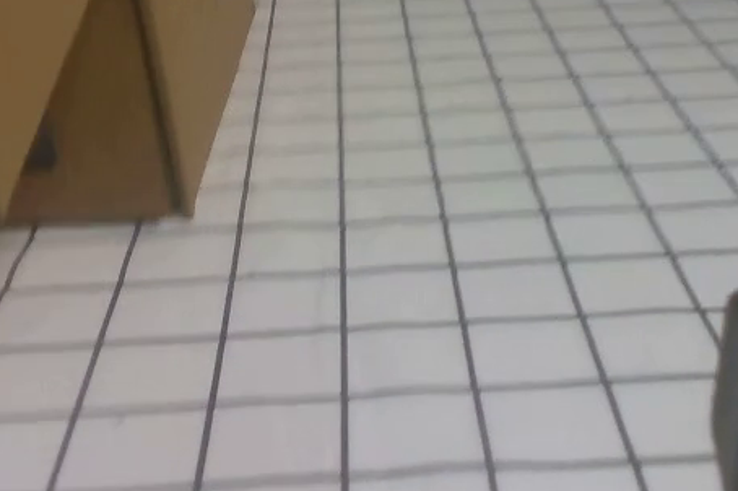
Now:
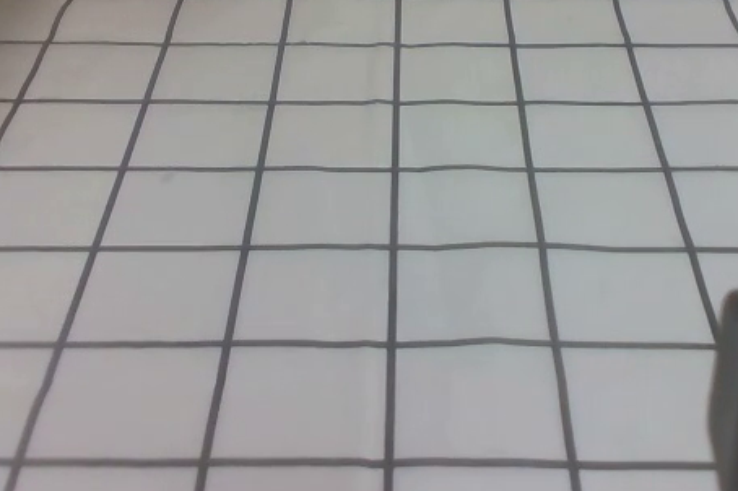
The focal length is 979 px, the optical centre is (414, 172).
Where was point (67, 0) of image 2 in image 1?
[23, 249]
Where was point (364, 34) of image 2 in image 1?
[311, 262]
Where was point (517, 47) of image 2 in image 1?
[456, 265]
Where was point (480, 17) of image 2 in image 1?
[420, 238]
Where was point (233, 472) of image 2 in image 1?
out of view
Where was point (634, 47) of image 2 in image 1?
[566, 259]
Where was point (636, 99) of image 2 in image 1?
[571, 309]
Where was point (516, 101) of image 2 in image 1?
[458, 318]
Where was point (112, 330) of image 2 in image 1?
out of view
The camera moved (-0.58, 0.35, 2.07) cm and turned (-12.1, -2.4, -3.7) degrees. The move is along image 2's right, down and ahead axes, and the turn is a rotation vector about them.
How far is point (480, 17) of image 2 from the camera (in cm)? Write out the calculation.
Match in image 1: (420, 238)
Lens distortion: small
Without the rotation = (420, 238) rotated by (12.1, 2.4, 3.7) degrees = (464, 32)
Disparity in x = 464 − 480 = -16 px
Pixels from centre = 464 − 414 = 50 px
Depth = (focal length × move right − pixels from centre × move ahead) / disparity = (979 × (-0.58) − 50 × 2.07) / (-16) = (-567.82 − 103.5) / (-16) = -671.32 / (-16) = 42.0 cm
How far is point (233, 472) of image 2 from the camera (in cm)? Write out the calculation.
Match in image 1: out of view, so can't triangulate
Depth ≈ 25.8 cm
